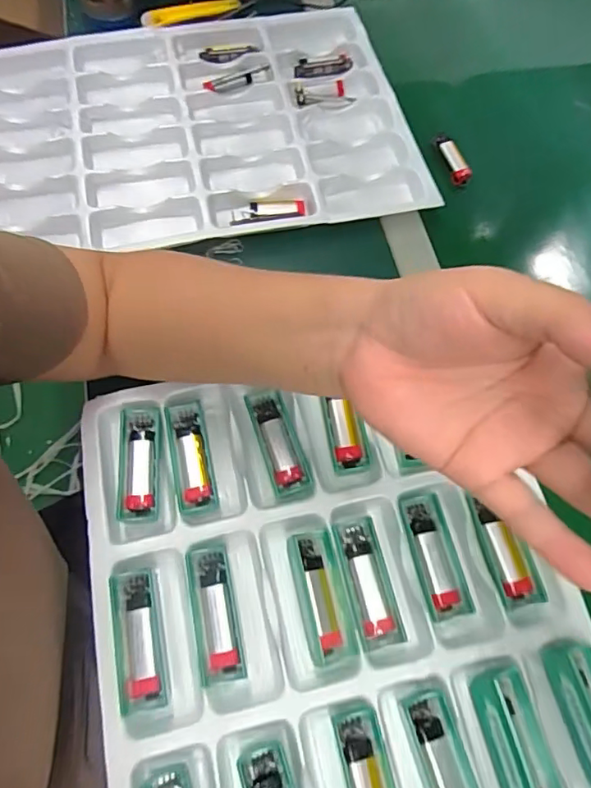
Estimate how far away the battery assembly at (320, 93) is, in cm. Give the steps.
Endpoints: (294, 95), (345, 91)
True size ≈ 5.7 cm
Size in the image = √((345 − 294)² + (95 − 91)²) = 51 px
Focal length ≈ 550 px
Depth = focal length × true size ÷ size in the image = 550 × 5.7 ÷ 51 = 61.5 cm
